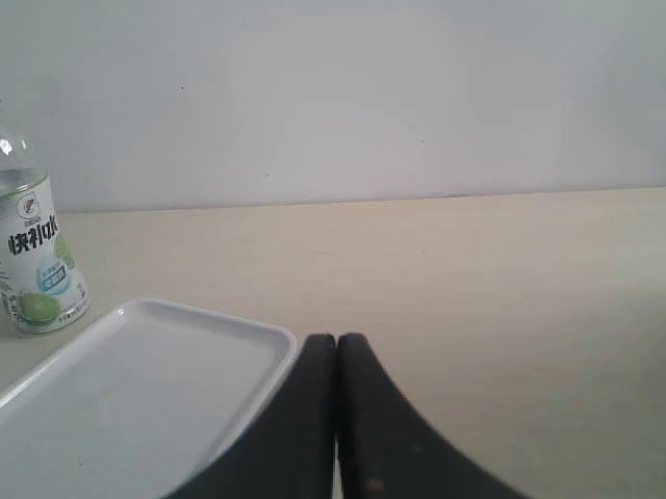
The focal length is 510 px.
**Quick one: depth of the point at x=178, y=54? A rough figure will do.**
62 centimetres

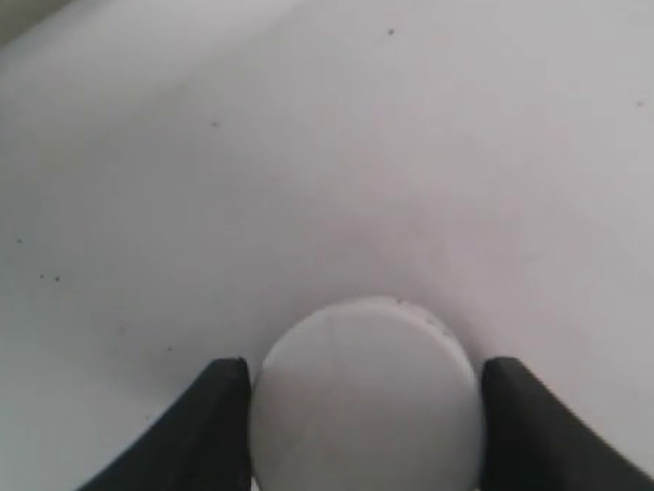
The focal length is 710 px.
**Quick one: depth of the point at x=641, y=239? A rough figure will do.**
13 centimetres

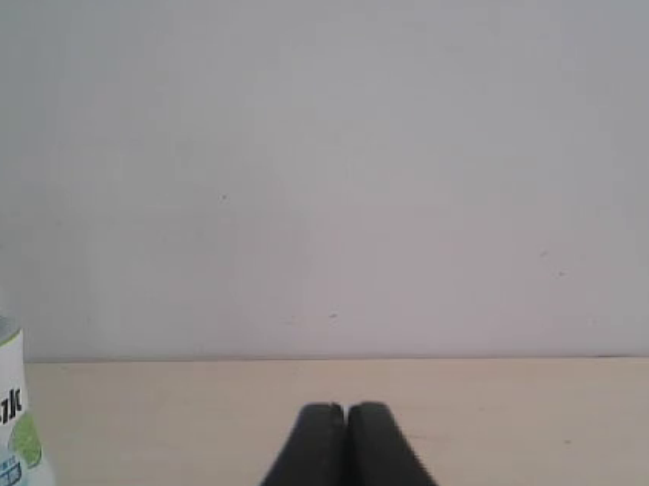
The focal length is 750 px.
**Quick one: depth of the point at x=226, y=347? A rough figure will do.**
74 centimetres

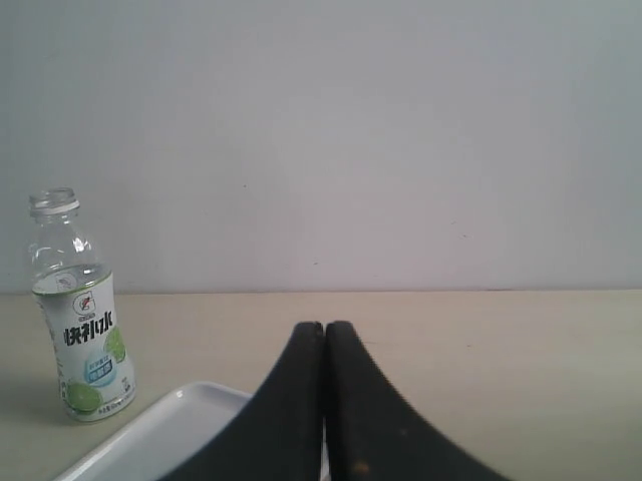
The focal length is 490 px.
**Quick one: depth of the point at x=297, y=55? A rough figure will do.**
62 centimetres

